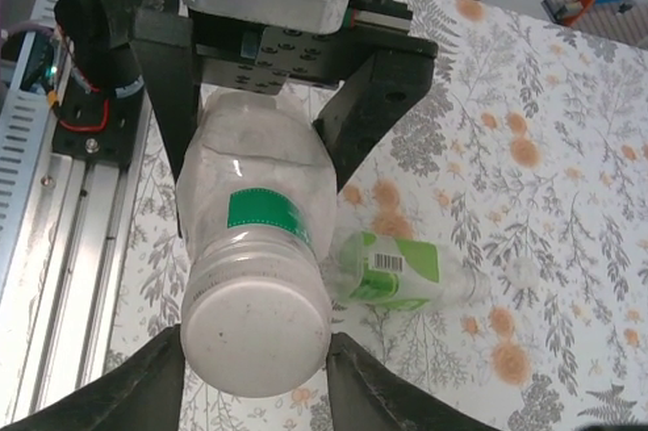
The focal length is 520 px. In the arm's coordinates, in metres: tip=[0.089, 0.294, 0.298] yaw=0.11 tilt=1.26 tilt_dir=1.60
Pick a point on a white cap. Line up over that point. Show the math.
White cap: pixel (256, 308)
Where the gripper would land: (255, 342)
Offset right in the image ≈ -0.006 m
Offset up in the image ≈ 0.003 m
Image right, in the arm's axes = (cos(yaw), sin(yaw)) = (cos(0.11), sin(0.11)) = (0.994, 0.110)
Image up, in the arm's axes = (-sin(yaw), cos(yaw)) = (-0.110, 0.994)
Move = offset right × image right + offset up × image up = -0.006 × (0.994, 0.110) + 0.003 × (-0.110, 0.994) = (-0.006, 0.002) m
New position = tip + move = (0.089, 0.294) + (-0.006, 0.002) = (0.083, 0.296) m
Length of the move = √((-0.006)² + 0.002²) = 0.006 m
Already lined up (within 0.02 m)? 0.006 < 0.02, so yes
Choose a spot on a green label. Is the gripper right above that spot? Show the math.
Green label: pixel (266, 206)
Where the gripper would land: (255, 342)
Offset right in the image ≈ 0.002 m
Offset up in the image ≈ 0.043 m
Image right, in the arm's axes = (cos(yaw), sin(yaw)) = (cos(0.11), sin(0.11)) = (0.994, 0.110)
Image up, in the arm's axes = (-sin(yaw), cos(yaw)) = (-0.110, 0.994)
Move = offset right × image right + offset up × image up = 0.002 × (0.994, 0.110) + 0.043 × (-0.110, 0.994) = (-0.003, 0.043) m
New position = tip + move = (0.089, 0.294) + (-0.003, 0.043) = (0.086, 0.337) m
Length of the move = √((-0.003)² + 0.043²) = 0.043 m
Lined up (within 0.02 m)? 0.043 ≥ 0.02, so no
